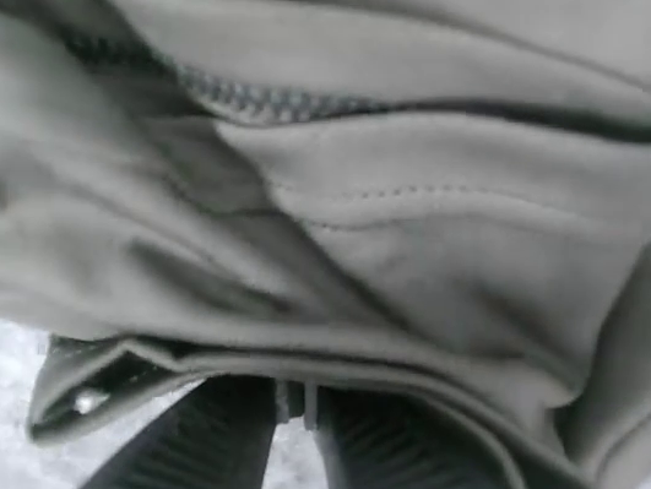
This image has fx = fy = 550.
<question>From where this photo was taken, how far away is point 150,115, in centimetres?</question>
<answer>11.0</answer>
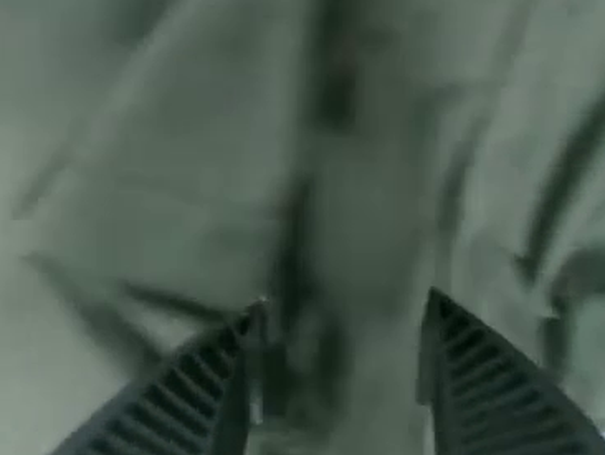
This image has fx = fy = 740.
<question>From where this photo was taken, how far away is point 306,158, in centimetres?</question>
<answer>15.5</answer>
